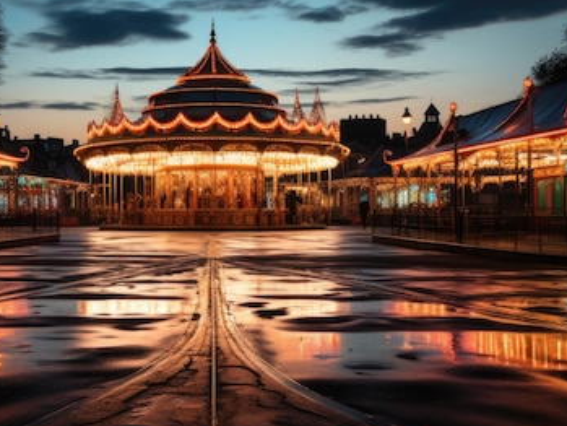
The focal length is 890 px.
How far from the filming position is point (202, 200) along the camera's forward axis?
5978 centimetres

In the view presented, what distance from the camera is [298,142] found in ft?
184

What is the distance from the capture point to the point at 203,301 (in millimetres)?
14660

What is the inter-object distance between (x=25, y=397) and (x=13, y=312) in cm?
609

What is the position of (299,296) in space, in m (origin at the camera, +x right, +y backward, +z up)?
(0.28, -15.60, -1.46)

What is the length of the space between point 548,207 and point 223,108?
2156 centimetres

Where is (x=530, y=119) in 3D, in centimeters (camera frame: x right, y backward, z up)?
(955, -3533, 363)

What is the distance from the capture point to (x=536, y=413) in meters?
6.90

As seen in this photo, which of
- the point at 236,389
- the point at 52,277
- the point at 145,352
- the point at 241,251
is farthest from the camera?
the point at 241,251

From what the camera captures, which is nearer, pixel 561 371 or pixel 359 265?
pixel 561 371

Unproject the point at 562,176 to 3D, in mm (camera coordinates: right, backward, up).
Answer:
(12819, -42047, 1690)

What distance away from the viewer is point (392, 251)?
32.2 metres

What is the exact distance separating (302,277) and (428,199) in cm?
5609

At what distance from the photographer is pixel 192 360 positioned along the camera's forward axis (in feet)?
29.7

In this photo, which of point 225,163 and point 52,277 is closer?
point 52,277

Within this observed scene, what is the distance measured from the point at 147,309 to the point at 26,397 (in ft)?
20.5

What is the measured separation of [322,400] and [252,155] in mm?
52125

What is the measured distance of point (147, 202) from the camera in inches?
2449

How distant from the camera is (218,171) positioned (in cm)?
5938

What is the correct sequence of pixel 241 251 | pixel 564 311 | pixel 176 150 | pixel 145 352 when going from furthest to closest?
pixel 176 150 > pixel 241 251 > pixel 564 311 > pixel 145 352

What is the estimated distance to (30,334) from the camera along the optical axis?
35.6 ft

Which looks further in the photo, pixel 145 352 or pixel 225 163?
pixel 225 163

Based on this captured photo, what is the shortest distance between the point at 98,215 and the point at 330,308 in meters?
64.3
